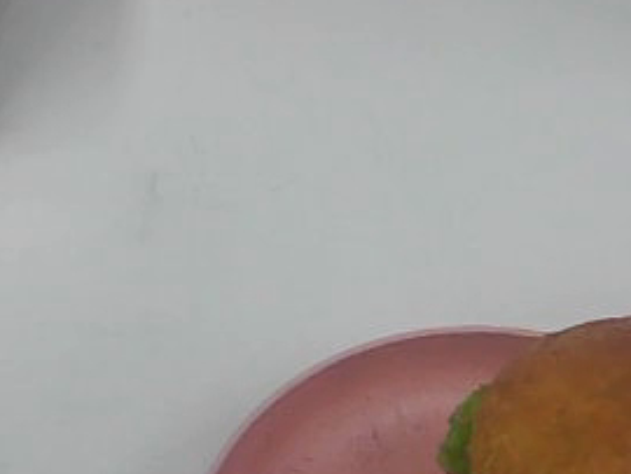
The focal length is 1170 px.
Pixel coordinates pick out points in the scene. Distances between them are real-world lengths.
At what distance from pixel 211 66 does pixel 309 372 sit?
0.740 feet

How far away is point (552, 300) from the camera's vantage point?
1.535 ft

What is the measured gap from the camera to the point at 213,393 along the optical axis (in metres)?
0.434

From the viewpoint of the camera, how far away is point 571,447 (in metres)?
0.299

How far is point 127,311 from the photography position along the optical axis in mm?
464

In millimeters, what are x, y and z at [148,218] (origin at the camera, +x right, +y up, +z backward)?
(-72, 8, -502)

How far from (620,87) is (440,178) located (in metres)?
0.108

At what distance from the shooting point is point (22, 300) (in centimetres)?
46.9

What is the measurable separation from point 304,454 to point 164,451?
55 mm

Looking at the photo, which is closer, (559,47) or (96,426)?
(96,426)

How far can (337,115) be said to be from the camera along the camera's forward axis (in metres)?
0.551

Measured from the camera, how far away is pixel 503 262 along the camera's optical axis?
48.2 centimetres

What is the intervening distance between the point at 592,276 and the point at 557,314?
26 mm

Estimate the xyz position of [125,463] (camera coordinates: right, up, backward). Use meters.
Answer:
(-0.068, -0.081, -0.411)

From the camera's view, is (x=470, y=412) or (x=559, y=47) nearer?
(x=470, y=412)

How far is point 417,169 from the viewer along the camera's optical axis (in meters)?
0.524

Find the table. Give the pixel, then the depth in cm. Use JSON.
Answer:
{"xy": [330, 106], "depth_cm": 55.6}

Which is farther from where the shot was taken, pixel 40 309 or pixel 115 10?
pixel 115 10
